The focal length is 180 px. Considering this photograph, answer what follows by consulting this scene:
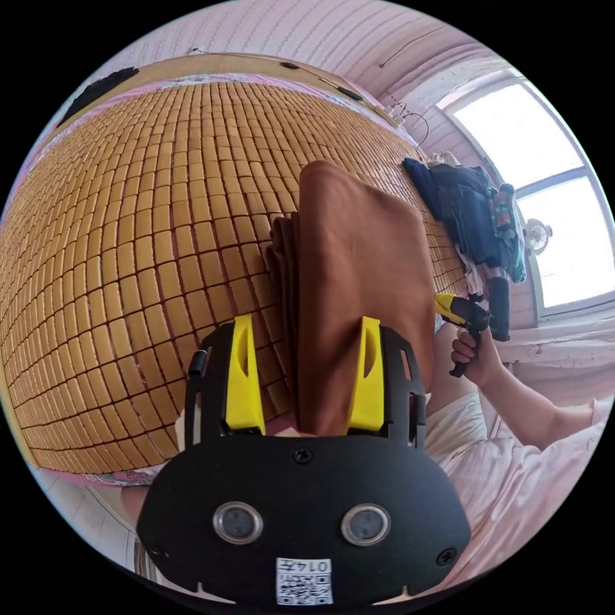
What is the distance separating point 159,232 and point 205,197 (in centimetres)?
8.0

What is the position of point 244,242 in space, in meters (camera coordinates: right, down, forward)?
(-0.083, -0.091, 0.211)

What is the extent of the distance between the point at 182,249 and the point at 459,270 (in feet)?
2.76

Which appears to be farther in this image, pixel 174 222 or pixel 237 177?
pixel 237 177

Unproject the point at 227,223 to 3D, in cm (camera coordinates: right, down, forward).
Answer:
(-10.6, -11.6, 20.3)

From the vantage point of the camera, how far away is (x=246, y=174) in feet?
0.75

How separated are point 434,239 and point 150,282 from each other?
696 millimetres

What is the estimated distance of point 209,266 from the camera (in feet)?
0.62

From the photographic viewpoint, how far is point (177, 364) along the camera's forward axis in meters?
0.16

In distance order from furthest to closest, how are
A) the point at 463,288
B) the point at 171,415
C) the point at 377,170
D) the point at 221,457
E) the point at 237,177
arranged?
1. the point at 463,288
2. the point at 377,170
3. the point at 237,177
4. the point at 171,415
5. the point at 221,457

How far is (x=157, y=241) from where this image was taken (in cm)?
15.9

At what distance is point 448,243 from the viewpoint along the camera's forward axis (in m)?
0.54

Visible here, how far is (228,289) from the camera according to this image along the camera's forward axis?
0.644 ft

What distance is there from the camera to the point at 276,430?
0.19m

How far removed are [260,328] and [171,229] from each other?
170 mm

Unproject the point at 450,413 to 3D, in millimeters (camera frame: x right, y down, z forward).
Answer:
(311, 220, 288)

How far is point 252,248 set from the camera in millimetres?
215

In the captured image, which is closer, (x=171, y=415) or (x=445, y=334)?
(x=171, y=415)

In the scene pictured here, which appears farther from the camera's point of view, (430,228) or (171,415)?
(430,228)

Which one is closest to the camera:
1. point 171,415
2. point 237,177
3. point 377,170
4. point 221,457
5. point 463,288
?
point 221,457

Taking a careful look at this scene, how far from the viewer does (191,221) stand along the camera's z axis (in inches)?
7.13

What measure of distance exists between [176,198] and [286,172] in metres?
0.19

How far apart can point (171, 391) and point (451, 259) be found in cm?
81.7
